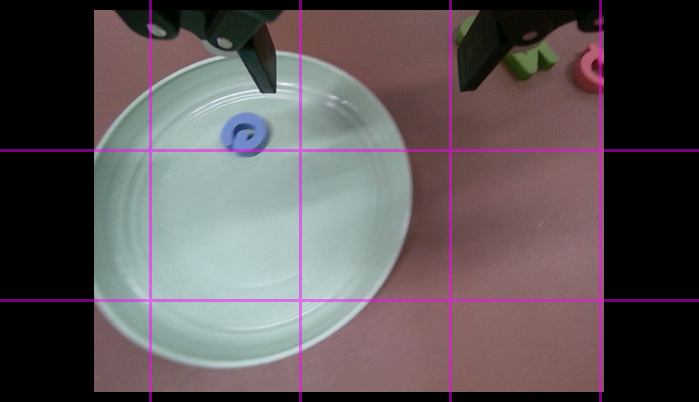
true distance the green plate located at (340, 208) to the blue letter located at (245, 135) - 8.3 centimetres
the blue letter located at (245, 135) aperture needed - 3.2 centimetres
